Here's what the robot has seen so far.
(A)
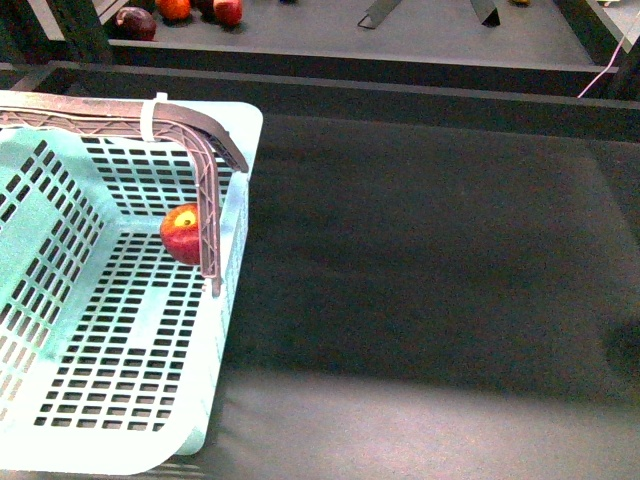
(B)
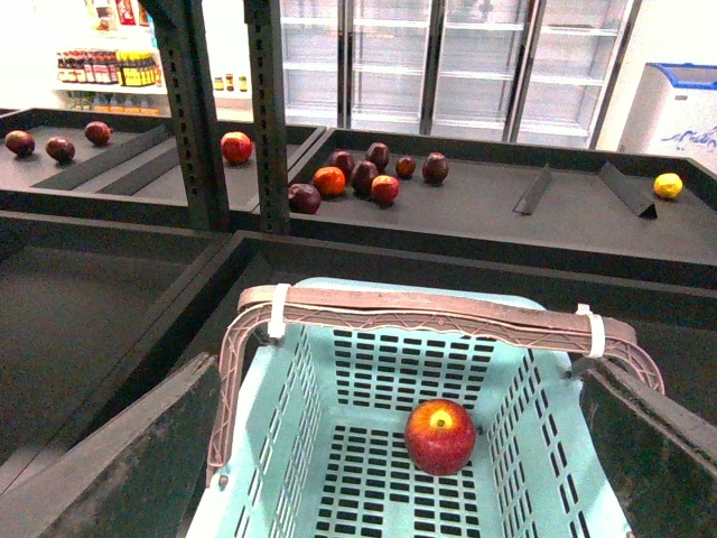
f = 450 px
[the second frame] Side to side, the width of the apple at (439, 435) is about 7.9 cm.
